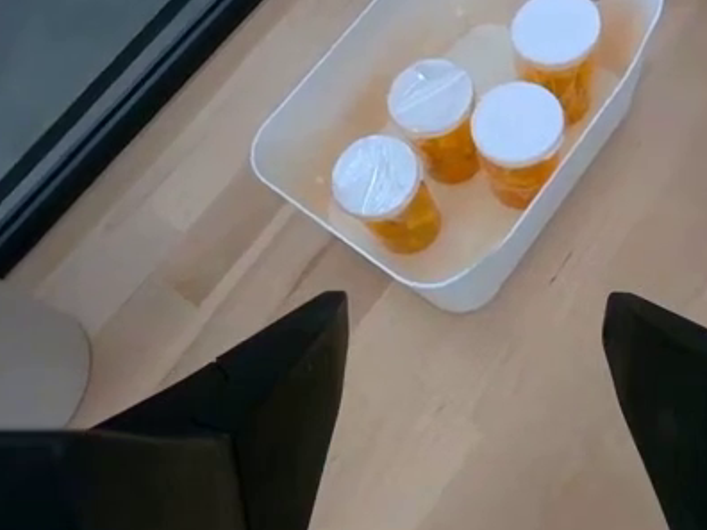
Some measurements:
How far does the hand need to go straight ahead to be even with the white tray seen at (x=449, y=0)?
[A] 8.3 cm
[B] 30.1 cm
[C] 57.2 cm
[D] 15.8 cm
B
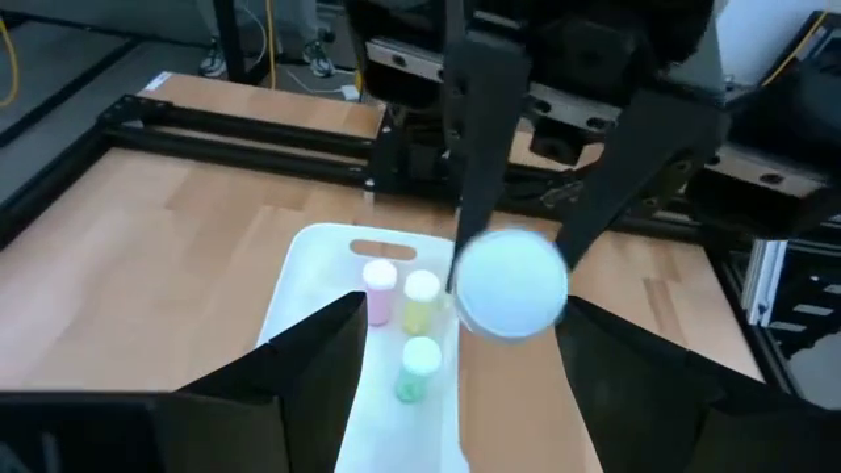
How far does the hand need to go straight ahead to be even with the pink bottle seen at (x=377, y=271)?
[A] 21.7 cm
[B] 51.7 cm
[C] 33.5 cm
A
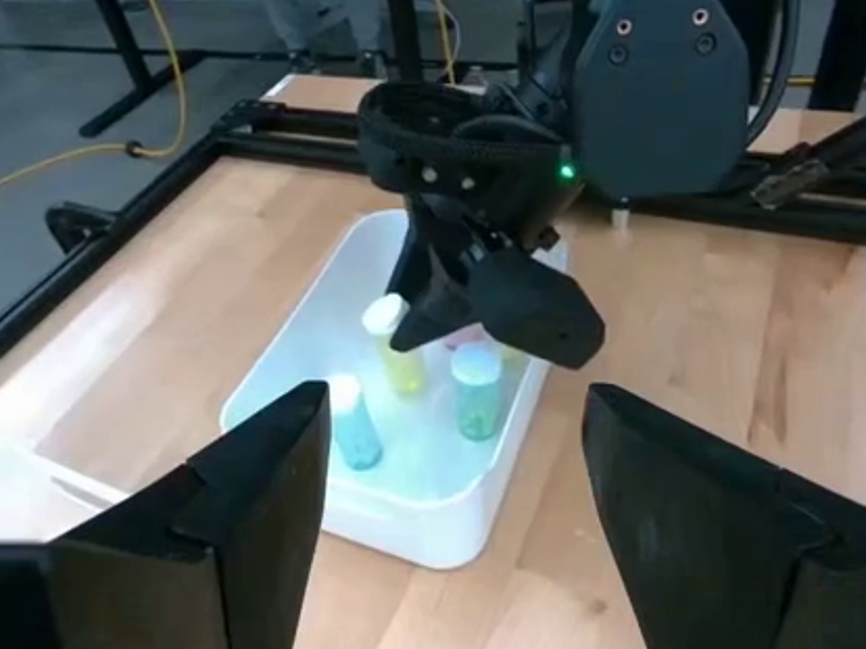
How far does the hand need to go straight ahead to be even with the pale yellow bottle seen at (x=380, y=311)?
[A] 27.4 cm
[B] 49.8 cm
A
